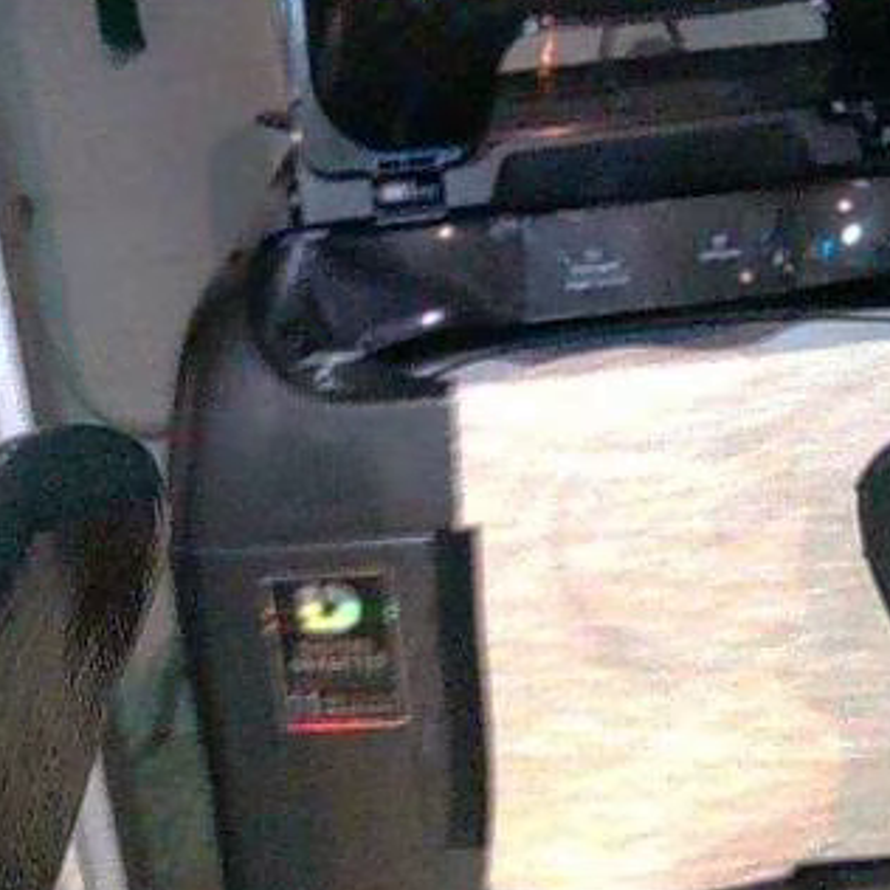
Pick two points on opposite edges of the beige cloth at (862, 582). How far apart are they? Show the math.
Actual size ≈ 18.6 cm
Endpoints: (842, 348), (887, 853)
Size in the image = √((887 − 842)² + (853 − 348)²) = 507 px
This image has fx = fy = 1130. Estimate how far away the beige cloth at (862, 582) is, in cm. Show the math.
Distance from the camera = focal length × actual size / size in the image = 1130 × 18.6 / 507 = 41.5 cm
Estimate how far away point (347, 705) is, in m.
0.43
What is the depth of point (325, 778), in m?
0.44
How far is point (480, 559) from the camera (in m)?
0.42
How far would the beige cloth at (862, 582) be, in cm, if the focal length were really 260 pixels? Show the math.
Distance from the camera = focal length × actual size / size in the image = 260 × 18.6 / 507 = 9.5 cm
